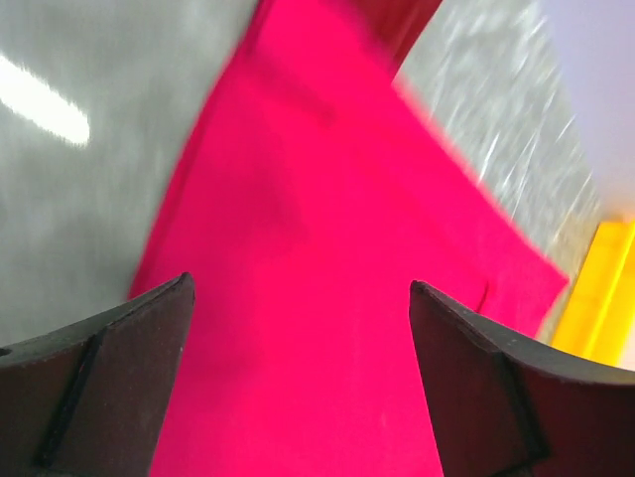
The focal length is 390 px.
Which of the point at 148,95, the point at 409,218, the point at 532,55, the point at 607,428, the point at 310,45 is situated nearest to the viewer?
the point at 607,428

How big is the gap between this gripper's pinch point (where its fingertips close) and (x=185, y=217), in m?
0.124

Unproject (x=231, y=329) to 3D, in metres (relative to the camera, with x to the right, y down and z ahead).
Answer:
(-0.060, 0.063, 0.277)

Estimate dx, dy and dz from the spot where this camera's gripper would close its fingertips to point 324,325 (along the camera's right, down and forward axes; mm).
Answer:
(13, 55, 185)

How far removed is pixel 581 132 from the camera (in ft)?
2.045

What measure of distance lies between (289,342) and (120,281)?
13.9 centimetres

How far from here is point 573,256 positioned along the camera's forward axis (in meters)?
0.708

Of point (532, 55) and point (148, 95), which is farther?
point (532, 55)

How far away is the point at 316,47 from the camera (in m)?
0.254

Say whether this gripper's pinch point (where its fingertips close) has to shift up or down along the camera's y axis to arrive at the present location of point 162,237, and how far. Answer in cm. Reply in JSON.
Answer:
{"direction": "up", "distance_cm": 2.0}

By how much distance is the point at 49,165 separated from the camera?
19.6cm

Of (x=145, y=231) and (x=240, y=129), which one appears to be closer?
(x=145, y=231)

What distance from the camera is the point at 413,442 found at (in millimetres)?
462

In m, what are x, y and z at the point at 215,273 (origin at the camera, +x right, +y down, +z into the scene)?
(-0.068, 0.022, 0.262)

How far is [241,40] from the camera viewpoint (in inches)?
9.72

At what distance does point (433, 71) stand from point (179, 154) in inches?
10.27

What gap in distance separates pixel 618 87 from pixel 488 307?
0.350m

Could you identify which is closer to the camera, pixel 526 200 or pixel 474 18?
pixel 474 18

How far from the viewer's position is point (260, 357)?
29.6 centimetres

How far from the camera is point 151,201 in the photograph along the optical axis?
9.07 inches

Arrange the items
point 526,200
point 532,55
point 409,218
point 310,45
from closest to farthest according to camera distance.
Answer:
point 310,45 → point 409,218 → point 532,55 → point 526,200

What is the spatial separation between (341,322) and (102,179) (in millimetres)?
221

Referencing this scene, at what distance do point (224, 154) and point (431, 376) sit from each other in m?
0.188

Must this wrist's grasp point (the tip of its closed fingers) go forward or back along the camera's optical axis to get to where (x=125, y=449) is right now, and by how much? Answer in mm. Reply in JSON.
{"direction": "back", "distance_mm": 51}

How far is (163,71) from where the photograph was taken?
0.222 meters

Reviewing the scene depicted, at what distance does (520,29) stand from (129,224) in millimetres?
483

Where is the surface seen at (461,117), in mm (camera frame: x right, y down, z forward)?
(155, -131, 412)
